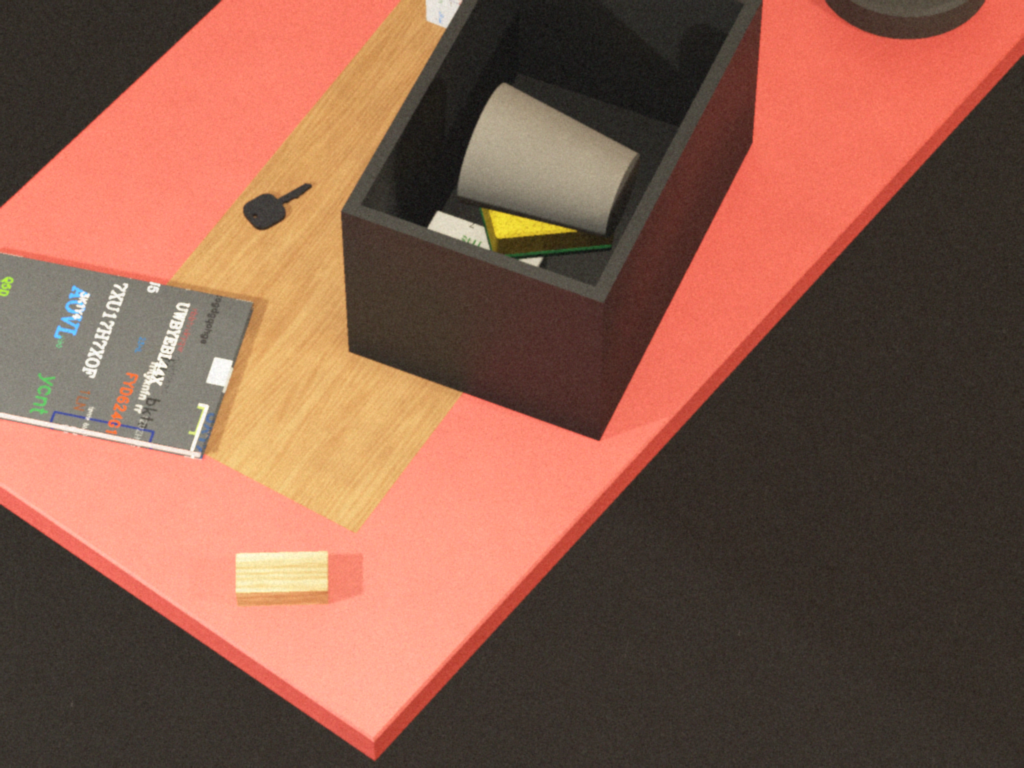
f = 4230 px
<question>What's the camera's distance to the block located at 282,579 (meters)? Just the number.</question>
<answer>2.97</answer>
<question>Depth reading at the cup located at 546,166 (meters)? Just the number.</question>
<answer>2.98</answer>
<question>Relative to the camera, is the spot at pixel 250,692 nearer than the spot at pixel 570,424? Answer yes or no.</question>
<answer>no</answer>
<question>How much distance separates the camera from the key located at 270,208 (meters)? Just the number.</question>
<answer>3.18</answer>
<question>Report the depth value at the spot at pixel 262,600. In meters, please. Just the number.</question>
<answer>2.97</answer>
